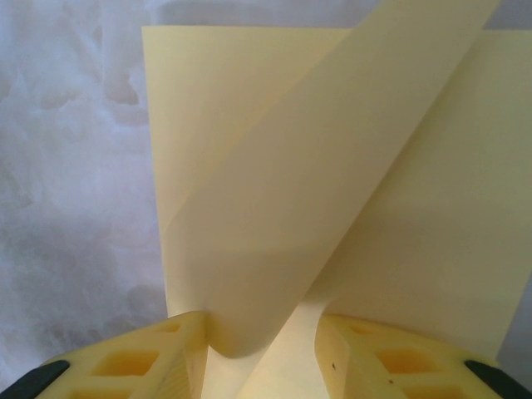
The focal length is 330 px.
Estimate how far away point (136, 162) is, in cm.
10.5
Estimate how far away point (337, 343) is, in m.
0.078
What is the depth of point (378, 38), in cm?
6.4
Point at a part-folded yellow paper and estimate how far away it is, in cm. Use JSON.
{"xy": [281, 125], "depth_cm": 7.9}
